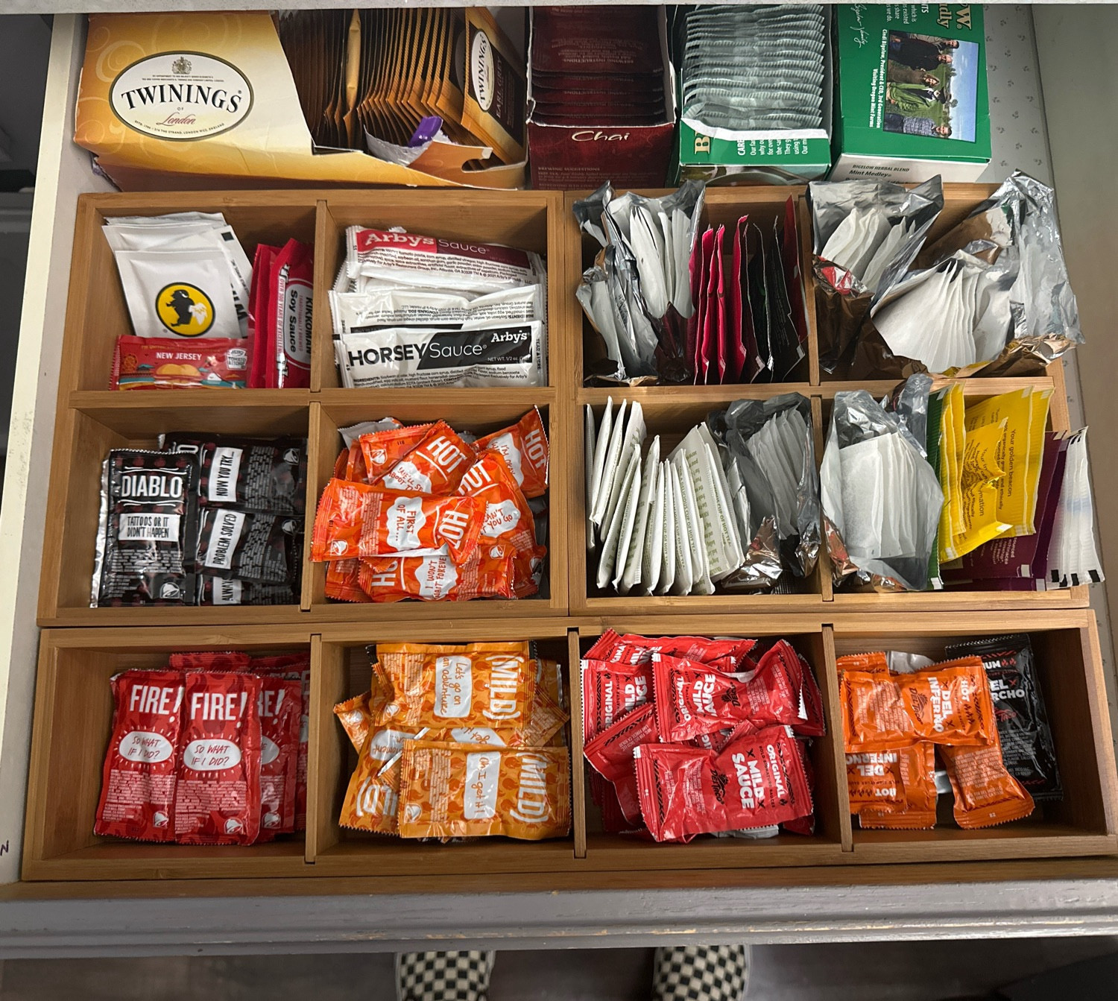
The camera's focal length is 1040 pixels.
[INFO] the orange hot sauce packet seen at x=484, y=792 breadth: 4cm
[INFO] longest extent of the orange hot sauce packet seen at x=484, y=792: 7cm
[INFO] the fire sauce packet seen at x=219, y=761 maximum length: 8cm
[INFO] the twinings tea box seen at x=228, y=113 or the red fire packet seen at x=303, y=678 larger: The twinings tea box
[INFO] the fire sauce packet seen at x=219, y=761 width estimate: 4cm
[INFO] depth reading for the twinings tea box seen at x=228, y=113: 48cm
